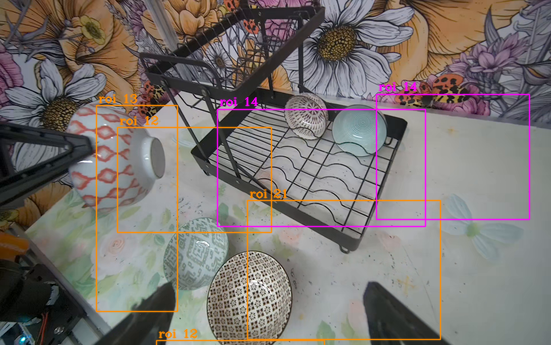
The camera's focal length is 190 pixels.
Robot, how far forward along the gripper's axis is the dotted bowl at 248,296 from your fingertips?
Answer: Approx. 13.9 cm.
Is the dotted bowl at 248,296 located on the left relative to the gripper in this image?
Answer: Yes.
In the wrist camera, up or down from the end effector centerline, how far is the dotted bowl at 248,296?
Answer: 20.4 cm down.
